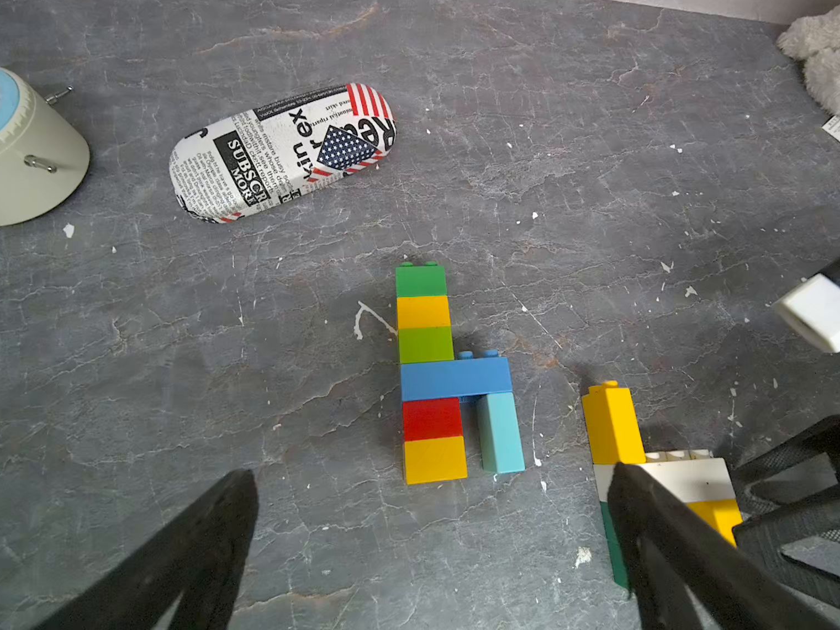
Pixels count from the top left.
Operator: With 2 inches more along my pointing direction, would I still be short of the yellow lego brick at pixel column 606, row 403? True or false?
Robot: True
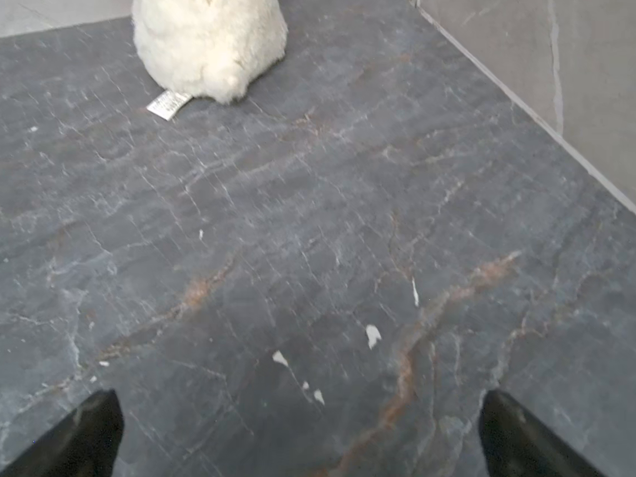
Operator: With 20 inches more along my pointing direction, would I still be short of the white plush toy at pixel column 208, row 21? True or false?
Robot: False
